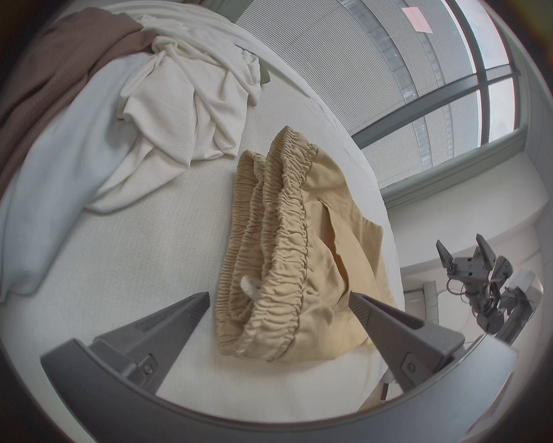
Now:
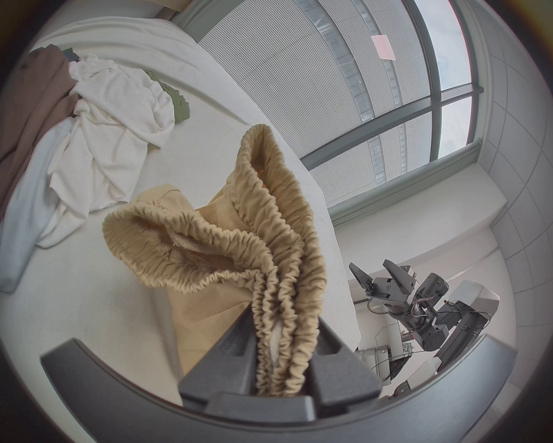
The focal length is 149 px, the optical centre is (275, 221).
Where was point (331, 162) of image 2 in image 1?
[380, 142]
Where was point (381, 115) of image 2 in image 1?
[425, 94]
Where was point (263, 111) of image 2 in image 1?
[310, 86]
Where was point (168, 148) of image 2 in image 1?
[260, 108]
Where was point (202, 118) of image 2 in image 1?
[274, 85]
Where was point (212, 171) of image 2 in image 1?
hidden
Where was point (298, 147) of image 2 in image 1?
[346, 125]
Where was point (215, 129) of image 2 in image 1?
[288, 100]
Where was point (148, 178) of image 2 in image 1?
[252, 133]
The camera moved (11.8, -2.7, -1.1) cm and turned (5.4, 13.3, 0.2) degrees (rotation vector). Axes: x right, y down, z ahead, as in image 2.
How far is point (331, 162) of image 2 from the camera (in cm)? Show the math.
Same point in image 1: (380, 142)
Lens distortion: too large to triangulate
Depth ≈ 136.6 cm
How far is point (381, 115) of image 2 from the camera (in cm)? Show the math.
Same point in image 1: (425, 94)
Lens distortion: too large to triangulate
Depth ≈ 103.5 cm
